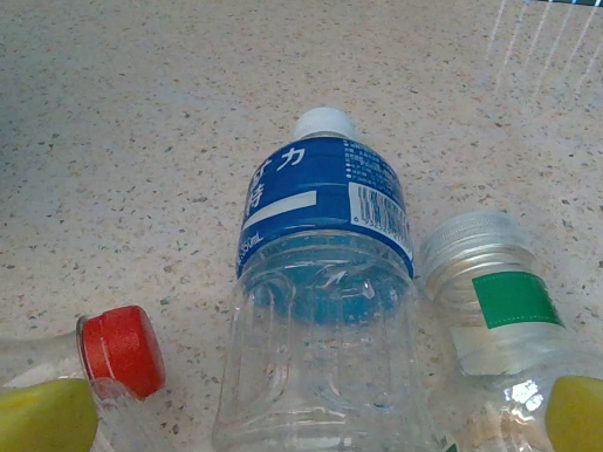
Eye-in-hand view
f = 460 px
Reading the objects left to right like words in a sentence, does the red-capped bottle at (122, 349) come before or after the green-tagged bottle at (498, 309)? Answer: before
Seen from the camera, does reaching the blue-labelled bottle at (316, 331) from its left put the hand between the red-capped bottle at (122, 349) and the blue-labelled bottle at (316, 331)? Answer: yes
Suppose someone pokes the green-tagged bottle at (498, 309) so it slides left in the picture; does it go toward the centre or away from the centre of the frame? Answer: toward the centre
